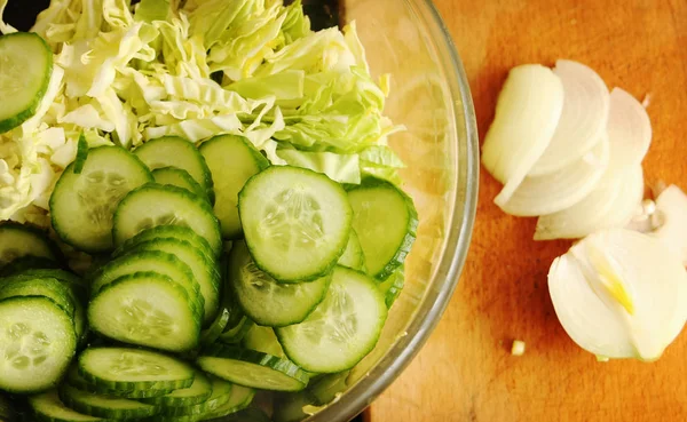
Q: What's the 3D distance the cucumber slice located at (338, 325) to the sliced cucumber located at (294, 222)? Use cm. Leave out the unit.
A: 4.3
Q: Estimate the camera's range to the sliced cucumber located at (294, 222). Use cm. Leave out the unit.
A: 37.1
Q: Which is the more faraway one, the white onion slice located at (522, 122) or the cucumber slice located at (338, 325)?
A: white onion slice
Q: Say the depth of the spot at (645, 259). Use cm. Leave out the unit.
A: 49.1
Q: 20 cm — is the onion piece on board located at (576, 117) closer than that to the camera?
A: no
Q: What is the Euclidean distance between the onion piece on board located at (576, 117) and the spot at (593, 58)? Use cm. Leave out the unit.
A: 4.7
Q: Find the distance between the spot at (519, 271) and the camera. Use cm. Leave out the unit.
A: 49.7
